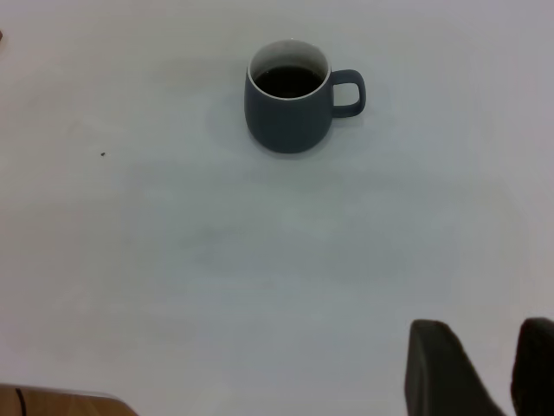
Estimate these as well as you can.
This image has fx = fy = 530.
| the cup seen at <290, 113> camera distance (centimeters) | 51.6 |
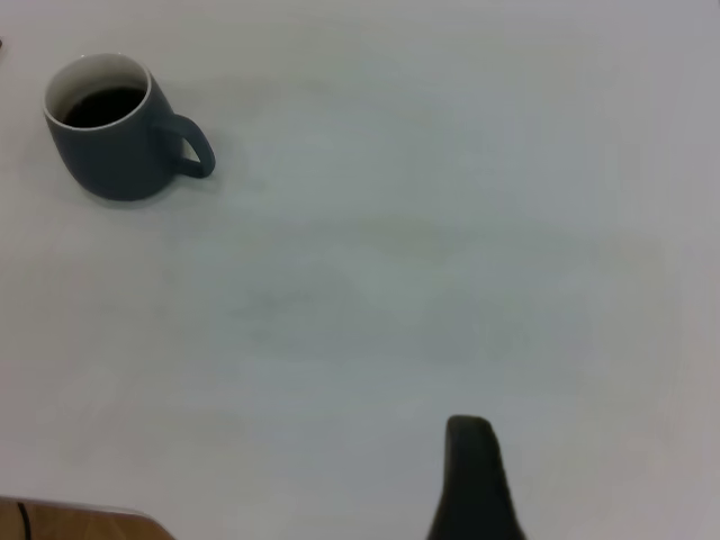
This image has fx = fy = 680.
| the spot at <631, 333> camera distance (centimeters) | 51.8 |
